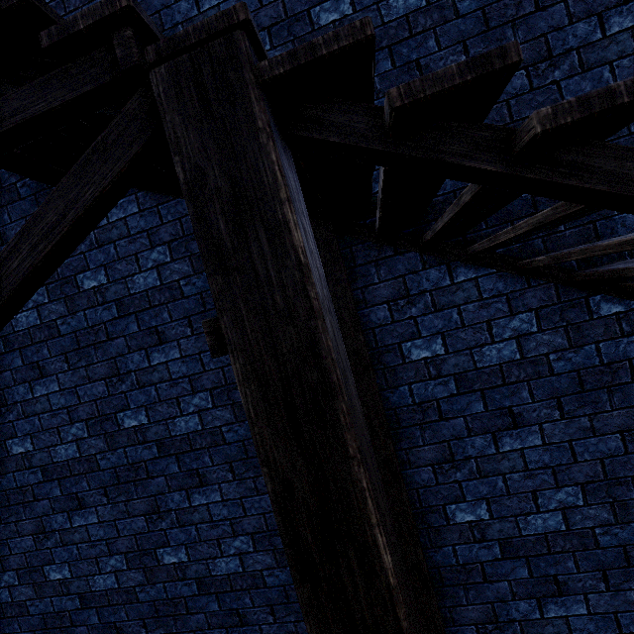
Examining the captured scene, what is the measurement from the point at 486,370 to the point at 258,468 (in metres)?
2.30

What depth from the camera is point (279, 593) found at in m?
3.15

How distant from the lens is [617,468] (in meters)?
2.58

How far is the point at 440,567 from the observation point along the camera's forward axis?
287 centimetres

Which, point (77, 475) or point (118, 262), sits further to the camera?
point (77, 475)

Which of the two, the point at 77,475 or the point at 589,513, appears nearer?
the point at 589,513

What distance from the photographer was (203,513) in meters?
3.23

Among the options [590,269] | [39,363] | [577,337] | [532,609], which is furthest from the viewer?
[39,363]

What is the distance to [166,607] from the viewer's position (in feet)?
11.1

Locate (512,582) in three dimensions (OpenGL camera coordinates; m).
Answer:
(1.71, -2.33, -2.77)

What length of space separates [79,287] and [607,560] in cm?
545

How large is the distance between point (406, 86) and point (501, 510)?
3274 millimetres

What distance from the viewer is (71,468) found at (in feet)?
11.4

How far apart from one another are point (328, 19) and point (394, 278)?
7.54 ft

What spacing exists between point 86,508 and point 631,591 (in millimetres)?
5194

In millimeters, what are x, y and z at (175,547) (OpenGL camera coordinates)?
(-1476, -2408, -3314)

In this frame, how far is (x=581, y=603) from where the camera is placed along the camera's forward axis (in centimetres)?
269

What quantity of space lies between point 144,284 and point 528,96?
3751 mm

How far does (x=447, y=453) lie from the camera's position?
2.79m

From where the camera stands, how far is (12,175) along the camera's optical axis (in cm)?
335

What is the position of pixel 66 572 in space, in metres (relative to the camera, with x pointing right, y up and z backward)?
(-2.82, -2.87, -3.57)

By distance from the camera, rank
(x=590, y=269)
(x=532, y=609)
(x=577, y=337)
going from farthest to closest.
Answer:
(x=532, y=609)
(x=577, y=337)
(x=590, y=269)

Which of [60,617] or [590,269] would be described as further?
[60,617]
